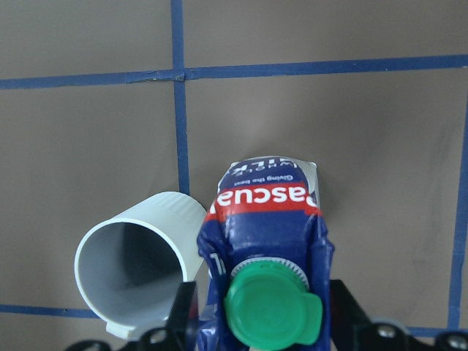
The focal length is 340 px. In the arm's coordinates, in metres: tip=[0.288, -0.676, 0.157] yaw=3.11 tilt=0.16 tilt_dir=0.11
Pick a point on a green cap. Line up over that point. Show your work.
Green cap: pixel (273, 314)
Spot straight below the gripper: (261, 300)
Gap right in the picture: about 0.008 m
Gap up in the picture: about 0.014 m, ignoring height (the point only appears below the landing spot because of the viewpoint)
Picture right, in the arm's axes = (cos(yaw), sin(yaw)) = (cos(3.11), sin(3.11)) = (-1.000, 0.032)
Picture up, in the arm's axes = (-sin(yaw), cos(yaw)) = (-0.032, -1.000)
Move = gap right * picture right + gap up * picture up = 0.008 * (-1.000, 0.032) + 0.014 * (-0.032, -1.000) = (-0.008, -0.014) m
Target = tip + move = (0.288, -0.676) + (-0.008, -0.014) = (0.280, -0.690) m
Length of the move = sqrt((-0.008)^2 + (-0.014)^2) = 0.016 m
Lined up already (within 0.02 m)? 0.016 < 0.02, so yes
